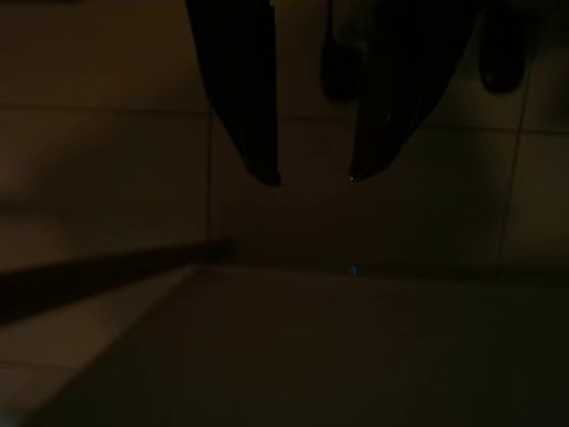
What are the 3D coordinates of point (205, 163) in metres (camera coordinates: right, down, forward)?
(-0.164, -0.118, 0.732)

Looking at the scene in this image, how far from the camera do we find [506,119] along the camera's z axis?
2.085ft

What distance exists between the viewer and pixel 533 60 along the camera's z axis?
606 millimetres

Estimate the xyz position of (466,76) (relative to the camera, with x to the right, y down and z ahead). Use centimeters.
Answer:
(32.4, -25.7, 62.4)

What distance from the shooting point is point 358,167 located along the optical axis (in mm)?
89

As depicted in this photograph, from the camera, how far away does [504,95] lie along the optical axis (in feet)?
2.05

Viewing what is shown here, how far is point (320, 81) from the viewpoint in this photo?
651mm

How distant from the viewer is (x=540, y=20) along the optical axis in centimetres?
59.2

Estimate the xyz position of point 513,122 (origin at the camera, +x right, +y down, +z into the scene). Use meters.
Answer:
(0.416, -0.178, 0.635)

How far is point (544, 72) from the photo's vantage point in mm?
610

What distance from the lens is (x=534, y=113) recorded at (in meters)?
0.63

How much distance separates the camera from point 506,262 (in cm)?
69.0
